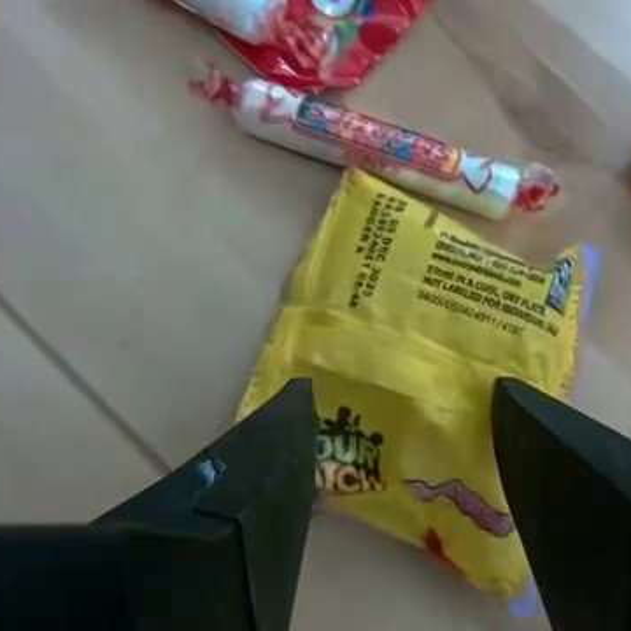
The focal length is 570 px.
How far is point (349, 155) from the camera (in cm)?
12.4
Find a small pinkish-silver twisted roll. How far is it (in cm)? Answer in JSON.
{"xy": [368, 134], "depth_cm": 12.3}
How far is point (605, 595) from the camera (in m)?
0.071
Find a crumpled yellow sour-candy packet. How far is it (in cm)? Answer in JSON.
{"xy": [425, 412], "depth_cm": 10.6}
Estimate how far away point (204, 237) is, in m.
0.127
